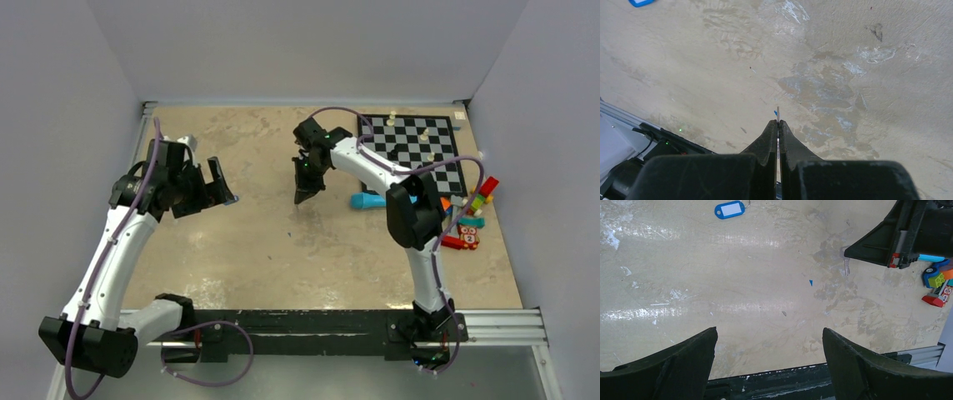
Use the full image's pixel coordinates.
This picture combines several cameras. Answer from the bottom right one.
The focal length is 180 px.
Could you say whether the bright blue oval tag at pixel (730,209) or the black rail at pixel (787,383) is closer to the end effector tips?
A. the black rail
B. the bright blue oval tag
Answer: B. the bright blue oval tag
